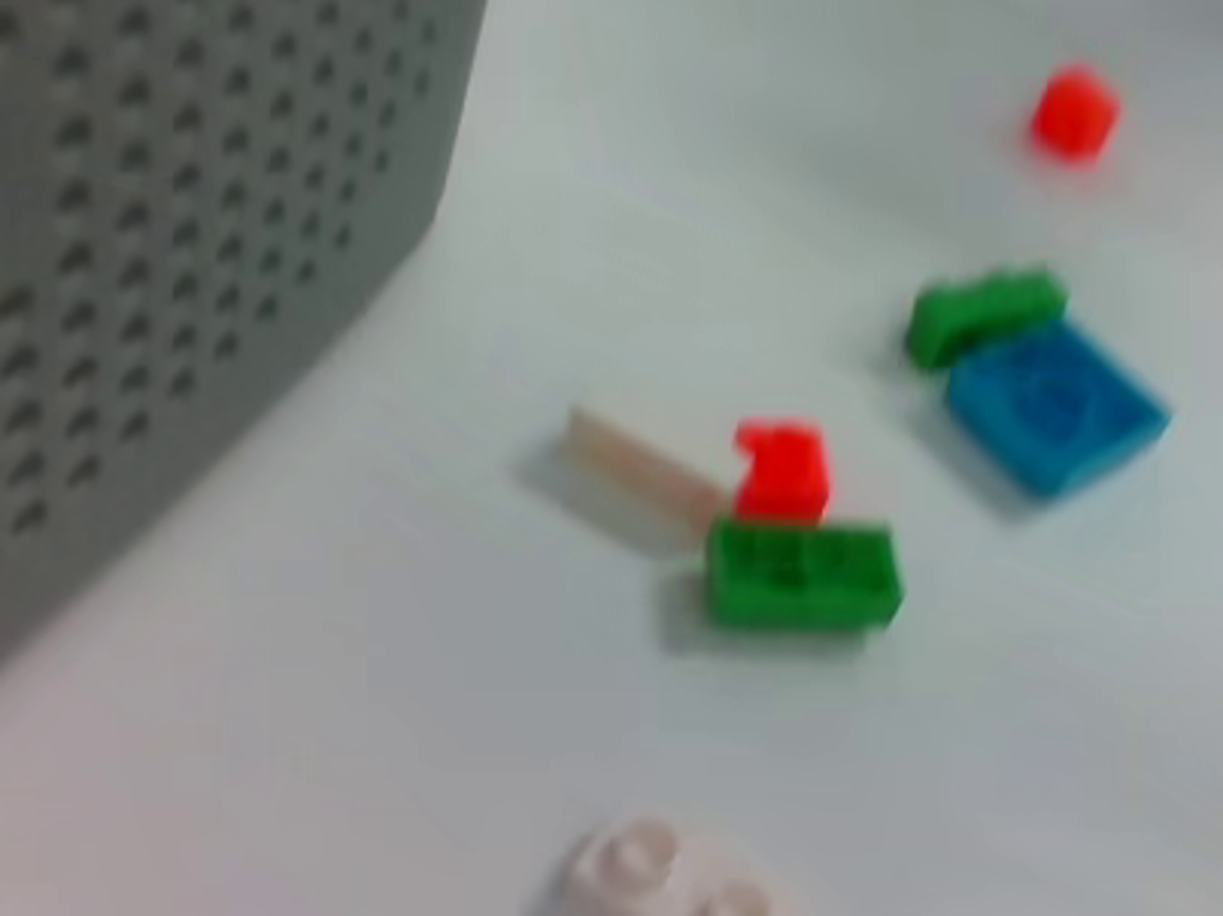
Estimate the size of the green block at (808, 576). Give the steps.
Physical span ≈ 3.3 cm
Opposite edges: (707, 572), (901, 581)
Span in pixels = √((901 − 707)² + (581 − 572)²) = 194 px
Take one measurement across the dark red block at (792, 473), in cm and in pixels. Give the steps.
Physical span ≈ 1.4 cm
Opposite edges: (751, 473), (826, 473)
Span in pixels = 826 − 751 = 75 px
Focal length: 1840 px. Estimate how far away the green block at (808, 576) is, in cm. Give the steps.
Distance from the camera = focal length × physical span ÷ span in pixels = 1840 × 3.3 ÷ 194 = 31.3 cm
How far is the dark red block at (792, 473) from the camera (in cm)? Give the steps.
Distance from the camera = focal length × physical span ÷ span in pixels = 1840 × 1.4 ÷ 75 = 34.3 cm
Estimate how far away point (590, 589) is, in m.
0.311
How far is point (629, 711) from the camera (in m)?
0.297
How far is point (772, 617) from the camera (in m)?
0.308
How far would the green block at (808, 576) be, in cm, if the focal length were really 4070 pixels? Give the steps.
Distance from the camera = focal length × physical span ÷ span in pixels = 4070 × 3.3 ÷ 194 = 69.2 cm
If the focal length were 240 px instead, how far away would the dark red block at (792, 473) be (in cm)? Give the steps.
Distance from the camera = focal length × physical span ÷ span in pixels = 240 × 1.4 ÷ 75 = 4.5 cm
